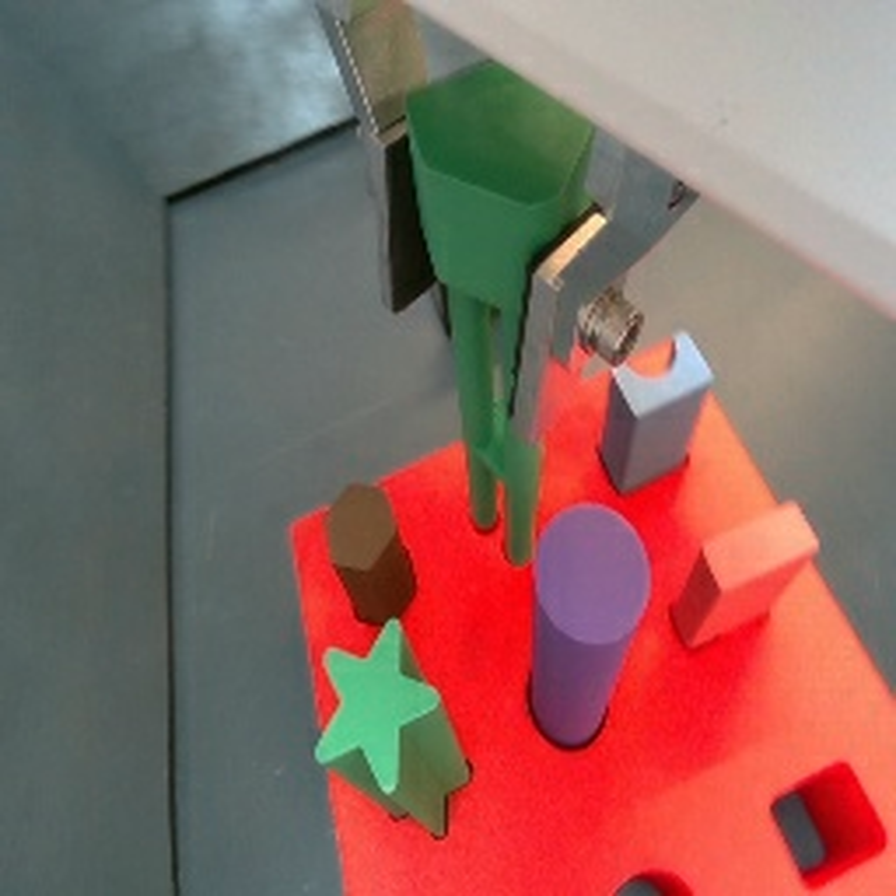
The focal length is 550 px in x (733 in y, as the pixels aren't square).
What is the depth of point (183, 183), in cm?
50.3
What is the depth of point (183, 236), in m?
0.490
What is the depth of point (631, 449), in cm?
25.0
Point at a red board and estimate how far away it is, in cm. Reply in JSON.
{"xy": [719, 736], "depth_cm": 22.5}
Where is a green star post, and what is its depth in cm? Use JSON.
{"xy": [386, 719], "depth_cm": 14.8}
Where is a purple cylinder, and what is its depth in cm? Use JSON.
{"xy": [586, 614], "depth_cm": 15.3}
